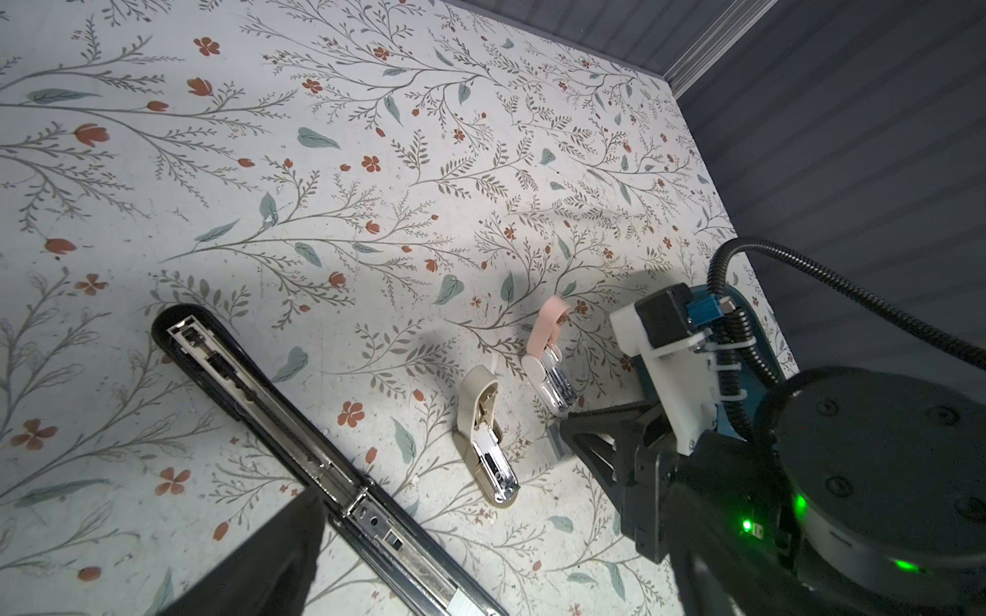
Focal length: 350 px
Q: Determine the left-right offset of the small pink stapler seen at x=549, y=367 from the fingertips. (in cm)
A: 5.2 cm right
Q: My fingers vs the small beige stapler seen at x=484, y=442: how far apart, left to right? (in cm)
A: 0.5 cm left
Q: The long black stapler seen at x=266, y=395, relative to the gripper: left side or right side?
A: left
Q: How much farther forward along the tool axis is the small beige stapler seen at x=484, y=442 than the fingertips? (in cm)
A: 12.2 cm
Q: How deep is the long black stapler seen at x=266, y=395 relative to the fingertips, in the gripper's pointing direction? (in cm)
A: 9.5 cm
